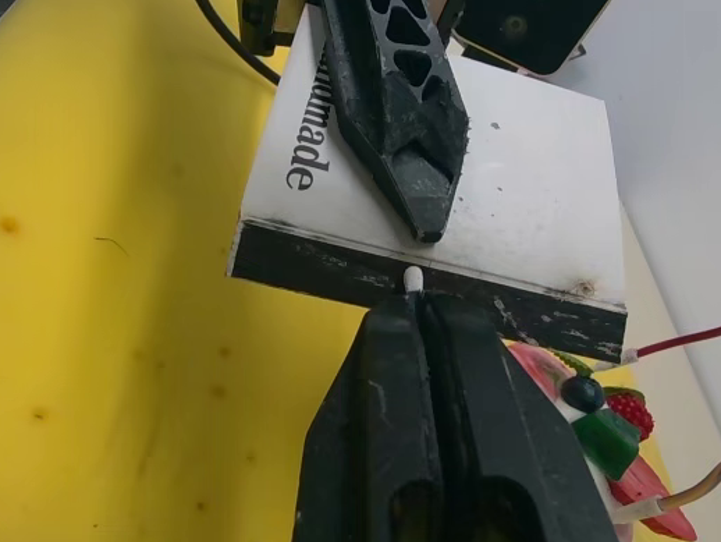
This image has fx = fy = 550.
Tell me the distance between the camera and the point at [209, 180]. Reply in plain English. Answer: From where the picture was taken, the point at [209, 180] is about 23.5cm away.
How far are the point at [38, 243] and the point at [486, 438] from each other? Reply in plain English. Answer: The 3D distance between the point at [38, 243] and the point at [486, 438] comes to 16.2cm.
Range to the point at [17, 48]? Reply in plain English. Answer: By my estimate, the point at [17, 48] is 20.3cm from the camera.
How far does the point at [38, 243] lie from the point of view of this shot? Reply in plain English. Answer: From where the picture was taken, the point at [38, 243] is about 17.2cm away.
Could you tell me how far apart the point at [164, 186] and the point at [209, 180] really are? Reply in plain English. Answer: The distance from the point at [164, 186] to the point at [209, 180] is 2.2cm.
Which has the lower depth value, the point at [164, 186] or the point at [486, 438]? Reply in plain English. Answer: The nearer to the camera, of the point at [164, 186] and the point at [486, 438], is the point at [486, 438].
